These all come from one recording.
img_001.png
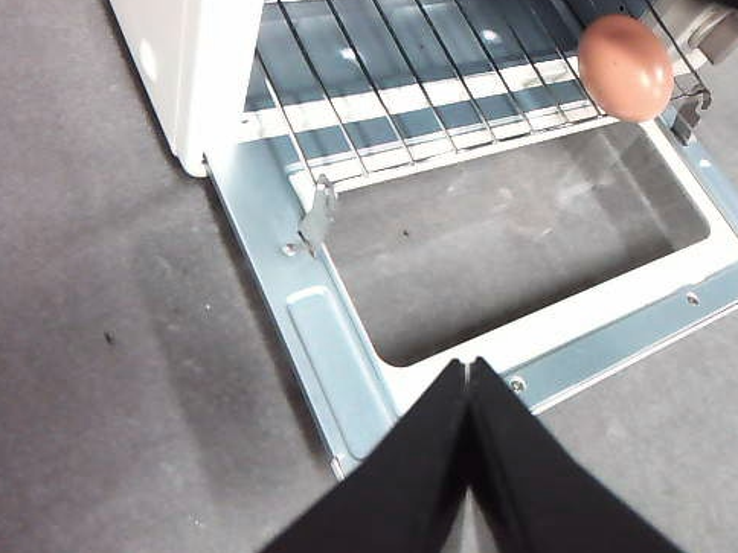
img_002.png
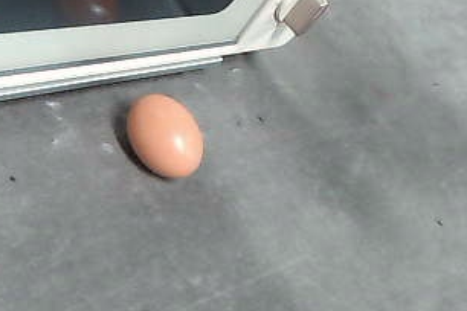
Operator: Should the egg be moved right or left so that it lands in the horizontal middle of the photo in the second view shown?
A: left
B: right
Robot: B
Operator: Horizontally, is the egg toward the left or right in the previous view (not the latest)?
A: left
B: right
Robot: B
